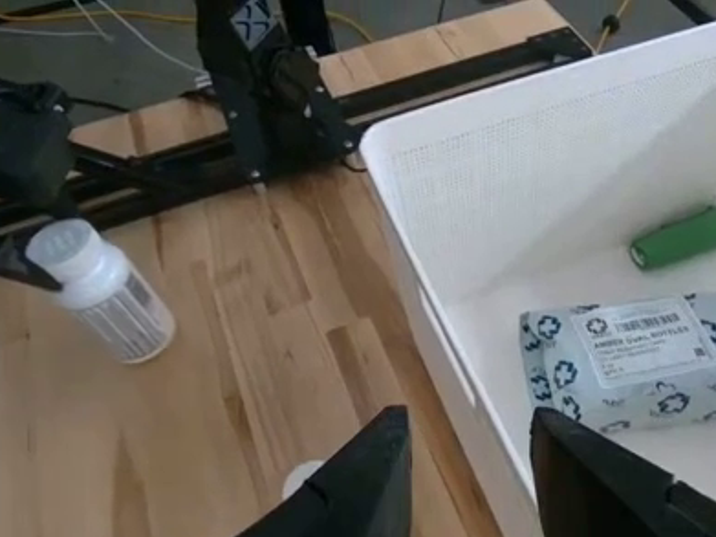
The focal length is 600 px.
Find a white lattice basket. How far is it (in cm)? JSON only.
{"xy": [596, 162], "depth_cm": 47.8}
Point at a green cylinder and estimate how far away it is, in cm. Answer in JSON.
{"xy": [683, 235], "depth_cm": 56.1}
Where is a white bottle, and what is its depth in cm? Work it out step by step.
Position in the image: (110, 297)
Edge pixels: (50, 225), (155, 356)
Span in the image = sqrt((155 - 50)^2 + (356 - 225)^2) = 168 px
Physical span ≈ 14.1 cm
Depth = focal length * physical span / span in the image = 600 * 14.1 / 168 = 50.4 cm
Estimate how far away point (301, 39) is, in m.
1.067
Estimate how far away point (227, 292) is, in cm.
58.5
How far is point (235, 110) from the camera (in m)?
0.602
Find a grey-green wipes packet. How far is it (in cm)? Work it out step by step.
Position in the image: (645, 360)
Edge pixels: (643, 300), (655, 428)
Span in the image = sqrt((655 - 643)^2 + (428 - 300)^2) = 129 px
Physical span ≈ 11.0 cm
Depth = focal length * physical span / span in the image = 600 * 11.0 / 129 = 51.2 cm
